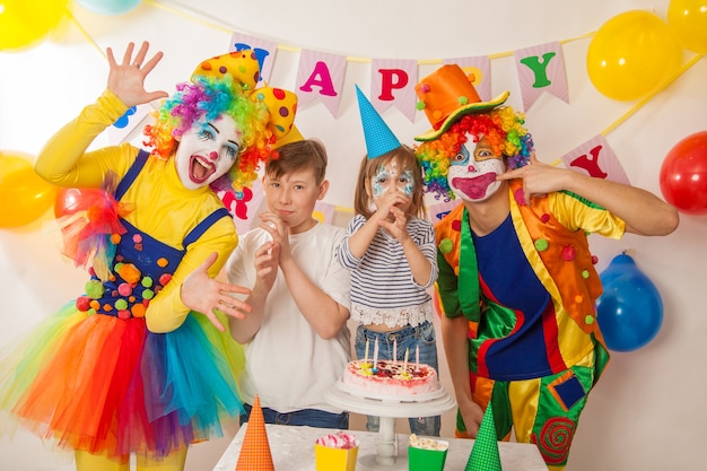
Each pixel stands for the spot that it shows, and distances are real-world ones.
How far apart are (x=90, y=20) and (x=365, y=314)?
177cm

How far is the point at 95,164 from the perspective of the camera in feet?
7.06

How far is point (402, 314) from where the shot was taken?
2340mm

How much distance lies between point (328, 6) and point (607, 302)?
66.8 inches

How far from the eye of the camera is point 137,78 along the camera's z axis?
210 cm

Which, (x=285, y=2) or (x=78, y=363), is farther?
(x=285, y=2)

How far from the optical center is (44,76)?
122 inches

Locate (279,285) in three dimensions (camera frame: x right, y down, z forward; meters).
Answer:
(-0.25, 0.17, 2.46)

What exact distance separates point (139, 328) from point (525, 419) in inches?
50.7

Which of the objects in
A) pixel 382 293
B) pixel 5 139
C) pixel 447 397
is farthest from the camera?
pixel 5 139

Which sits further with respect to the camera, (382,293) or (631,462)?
(631,462)

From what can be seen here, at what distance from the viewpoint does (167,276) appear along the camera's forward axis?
7.16ft

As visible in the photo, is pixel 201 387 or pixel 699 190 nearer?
pixel 201 387

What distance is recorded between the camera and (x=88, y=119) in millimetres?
2037

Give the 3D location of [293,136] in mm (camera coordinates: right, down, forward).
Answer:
(-207, -340, 2506)

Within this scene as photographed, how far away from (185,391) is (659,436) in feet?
7.08

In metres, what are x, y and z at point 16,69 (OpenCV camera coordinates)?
(-1.43, -0.70, 3.10)

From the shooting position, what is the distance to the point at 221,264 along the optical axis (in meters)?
2.23

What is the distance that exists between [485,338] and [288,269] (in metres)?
0.75

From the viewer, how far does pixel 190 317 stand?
226 cm

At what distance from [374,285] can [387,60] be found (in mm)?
1168

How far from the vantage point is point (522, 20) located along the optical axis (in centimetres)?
314

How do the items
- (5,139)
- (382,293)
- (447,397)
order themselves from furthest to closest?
(5,139), (382,293), (447,397)
